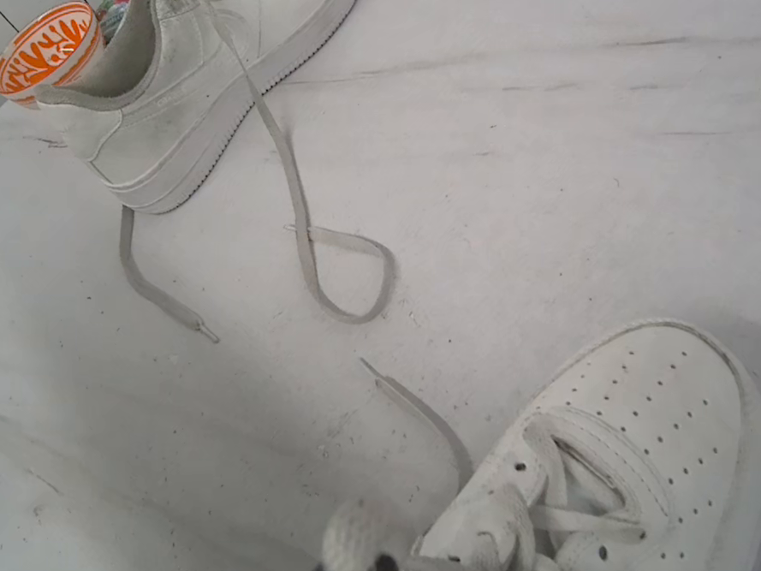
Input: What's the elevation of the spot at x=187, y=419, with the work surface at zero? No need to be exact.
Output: 0 centimeters
